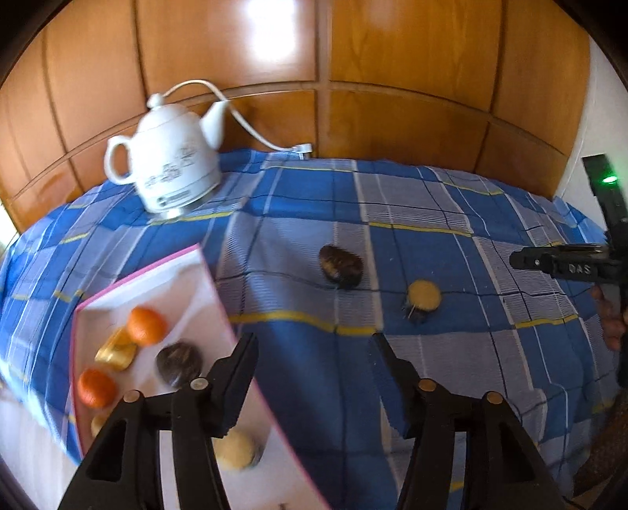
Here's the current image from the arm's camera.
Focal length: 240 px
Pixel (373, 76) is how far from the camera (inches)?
13.0 inches.

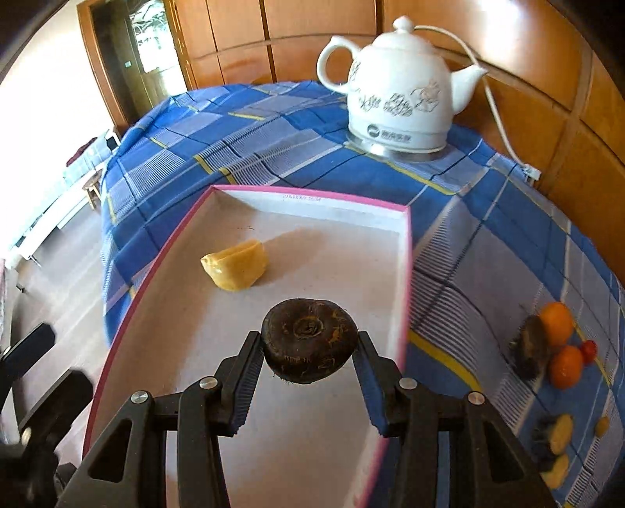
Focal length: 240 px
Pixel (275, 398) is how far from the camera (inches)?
5.3 inches.

